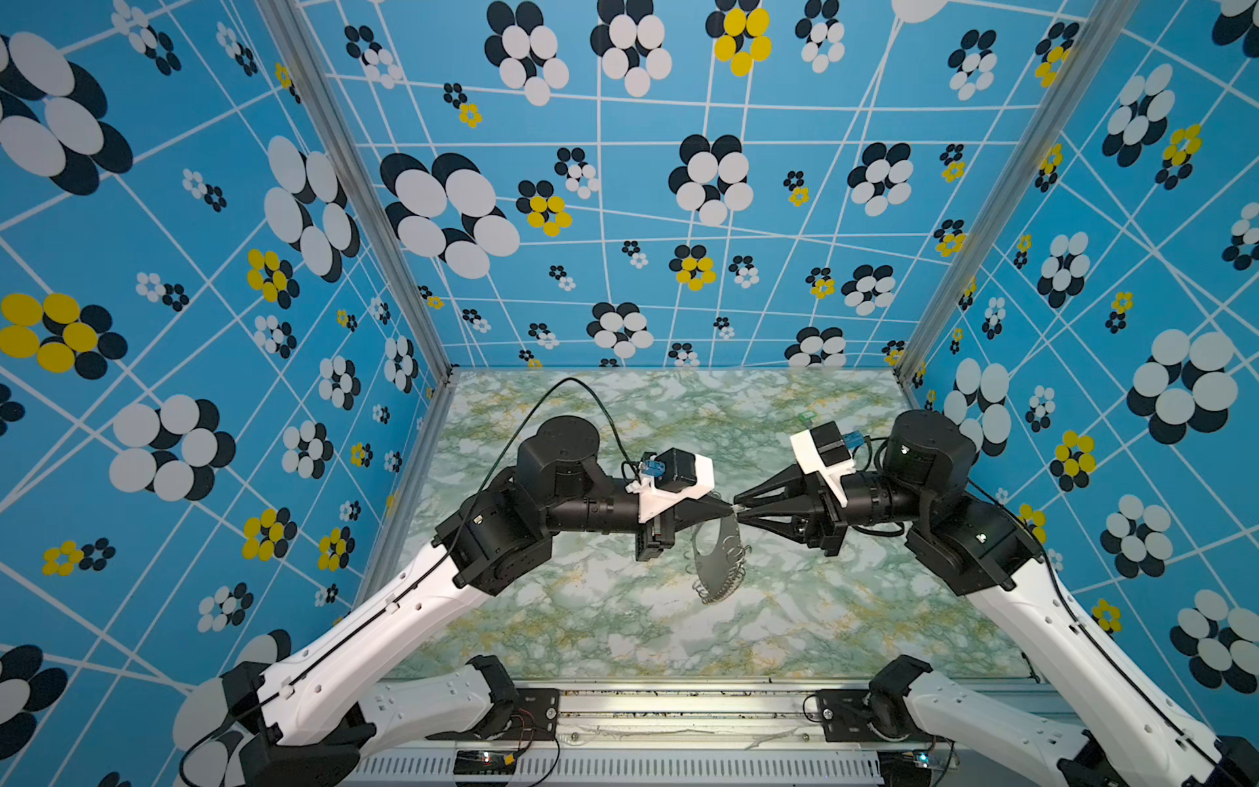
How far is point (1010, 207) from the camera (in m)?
0.896
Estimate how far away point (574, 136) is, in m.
0.845
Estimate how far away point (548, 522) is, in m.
0.470
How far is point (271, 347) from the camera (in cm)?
71.0
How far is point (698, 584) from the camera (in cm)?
65.7
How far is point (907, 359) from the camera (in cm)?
120.3
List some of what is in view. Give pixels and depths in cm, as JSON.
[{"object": "aluminium base rail", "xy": [752, 738], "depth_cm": 73.3}]
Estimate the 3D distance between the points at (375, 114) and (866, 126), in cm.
83.6
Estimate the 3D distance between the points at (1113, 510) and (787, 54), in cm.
84.7
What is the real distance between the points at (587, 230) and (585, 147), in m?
0.156
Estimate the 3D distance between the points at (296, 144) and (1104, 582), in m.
1.405
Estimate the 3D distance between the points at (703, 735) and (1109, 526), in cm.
68.7
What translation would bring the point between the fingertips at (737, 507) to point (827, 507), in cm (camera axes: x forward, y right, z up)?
-4.1, 8.4, 0.9
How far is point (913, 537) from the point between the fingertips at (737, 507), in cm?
17.4
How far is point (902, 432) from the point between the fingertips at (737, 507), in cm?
18.3
